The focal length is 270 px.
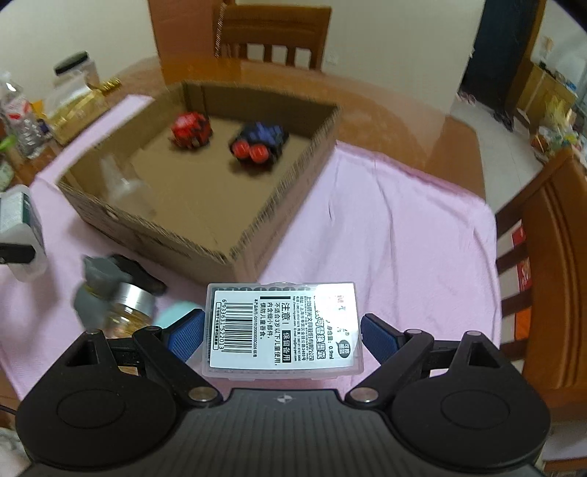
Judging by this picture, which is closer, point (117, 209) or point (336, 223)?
point (117, 209)

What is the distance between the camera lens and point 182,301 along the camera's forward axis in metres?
0.223

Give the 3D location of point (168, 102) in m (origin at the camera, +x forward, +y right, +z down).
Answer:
(0.338, -0.175, -0.223)

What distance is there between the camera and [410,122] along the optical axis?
0.412 metres

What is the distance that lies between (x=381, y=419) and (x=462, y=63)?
6.886 ft

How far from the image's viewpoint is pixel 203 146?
33.6 cm

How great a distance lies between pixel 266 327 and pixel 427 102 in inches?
84.67

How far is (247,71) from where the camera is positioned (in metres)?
0.506

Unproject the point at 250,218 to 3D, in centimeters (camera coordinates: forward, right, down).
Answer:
(27.0, -3.5, -3.3)

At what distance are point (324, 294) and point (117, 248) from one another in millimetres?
248

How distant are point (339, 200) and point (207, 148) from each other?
0.186 m

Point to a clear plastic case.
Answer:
(283,330)

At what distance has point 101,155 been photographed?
0.270 meters

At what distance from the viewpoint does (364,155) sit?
0.344 metres

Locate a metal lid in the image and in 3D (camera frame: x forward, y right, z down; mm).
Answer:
(131, 303), at (197, -127, 42)

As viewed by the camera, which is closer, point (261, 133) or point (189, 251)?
point (189, 251)

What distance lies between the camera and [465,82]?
2.314 metres

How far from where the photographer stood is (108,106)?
437mm

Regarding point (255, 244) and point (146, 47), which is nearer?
point (255, 244)
